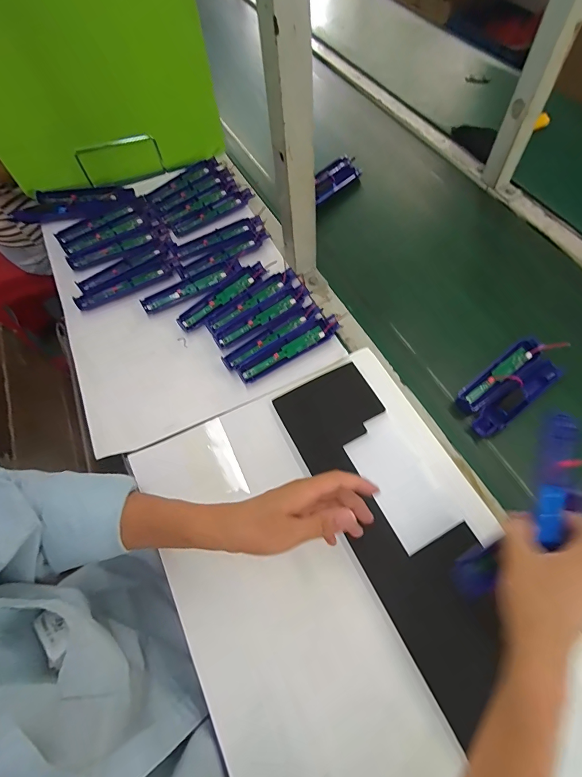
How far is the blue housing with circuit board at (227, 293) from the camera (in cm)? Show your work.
Edge pixels: (180, 326), (261, 263)
Physical size ≈ 16.4 cm
Apparent size = sqrt((261 - 180)^2 + (326 - 263)^2) = 103 px
Focal length ≈ 380 px
Distance from the camera = focal length * physical size / apparent size = 380 * 16.4 / 103 = 60.5 cm
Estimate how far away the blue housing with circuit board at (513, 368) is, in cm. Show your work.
Edge pixels: (459, 413), (559, 342)
Physical size ≈ 18.0 cm
Apparent size = sqrt((559 - 459)^2 + (413 - 342)^2) = 123 px
Distance from the camera = focal length * physical size / apparent size = 380 * 18.0 / 123 = 55.6 cm
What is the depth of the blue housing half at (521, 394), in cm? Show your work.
Edge pixels: (472, 433), (551, 362)
Physical size ≈ 15.0 cm
Apparent size = sqrt((551 - 472)^2 + (433 - 362)^2) = 106 px
Distance from the camera = focal length * physical size / apparent size = 380 * 15.0 / 106 = 53.8 cm
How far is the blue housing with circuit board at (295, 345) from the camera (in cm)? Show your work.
Edge pixels: (239, 377), (337, 319)
Physical size ≈ 16.6 cm
Apparent size = sqrt((337 - 239)^2 + (377 - 319)^2) = 114 px
Distance from the camera = focal length * physical size / apparent size = 380 * 16.6 / 114 = 55.3 cm
